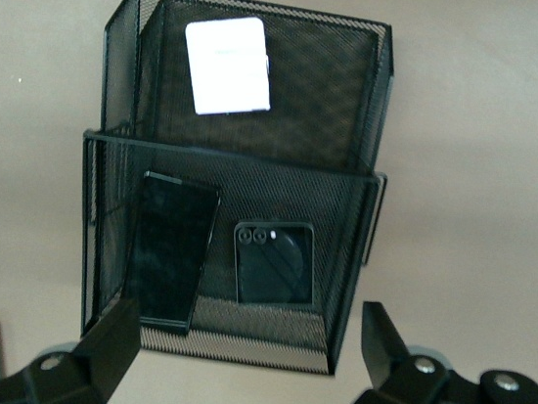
Tell me how to nudge the arm so it's aiming right at the small white tag. No need to be exact. Answer in a sentence.
Answer:
The gripper is lined up with the small white tag once it moves 4 cm left and 15 cm up.
side-to-side offset of the phone seen at [177, 209] from fingertips
No need to be exact. Answer in a sentence.
Answer:
The left-right offset of the phone seen at [177, 209] with respect to the end effector is 11 cm left.
How far is it, along the gripper's heading, from the fingertips to the small white tag? No need to be exact. Answer in a sentence.
Answer:
The approach depth from the fingertips to the small white tag is about 22 cm.
Approach-axis distance from fingertips to the phone seen at [177, 209], please. No need to be exact. Answer in a sentence.
Answer:
The along-axis distance from the fingertips to the phone seen at [177, 209] works out to 30 cm.
